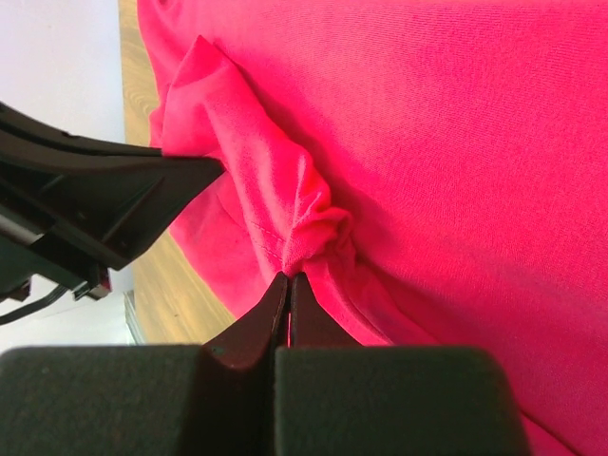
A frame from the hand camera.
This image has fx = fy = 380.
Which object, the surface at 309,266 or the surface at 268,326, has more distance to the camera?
The surface at 309,266.
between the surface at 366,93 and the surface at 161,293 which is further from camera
The surface at 161,293.
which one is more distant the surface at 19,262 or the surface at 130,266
The surface at 130,266.
